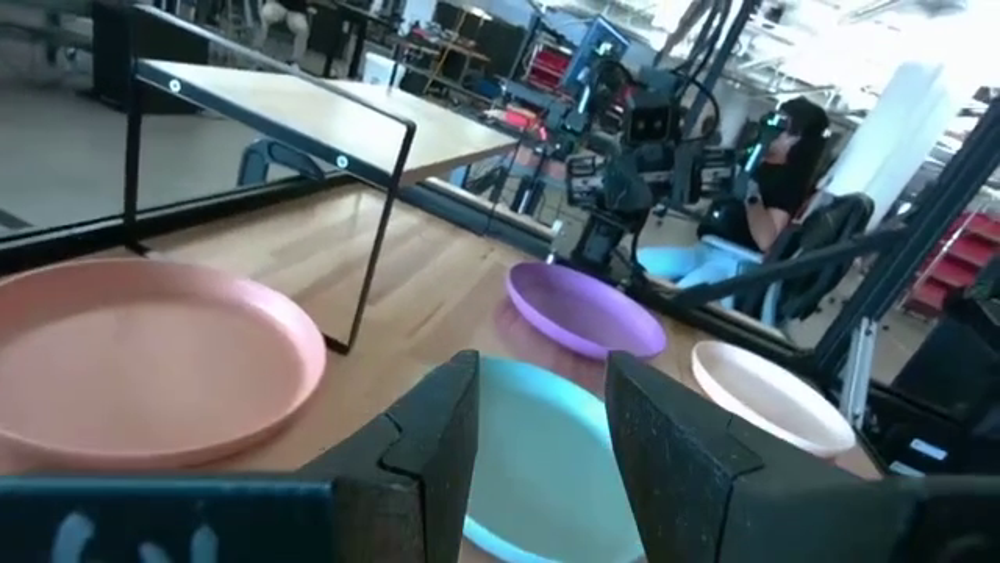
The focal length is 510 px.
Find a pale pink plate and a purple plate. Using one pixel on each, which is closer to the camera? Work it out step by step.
Pale pink plate: at (164, 357), depth ≈ 31.5 cm
Purple plate: at (571, 305), depth ≈ 62.8 cm
Compare the depths: 31.5 < 62.8
Closer to the camera: pale pink plate
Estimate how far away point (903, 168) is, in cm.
355.1
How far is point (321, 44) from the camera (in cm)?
492.7
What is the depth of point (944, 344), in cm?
90.6
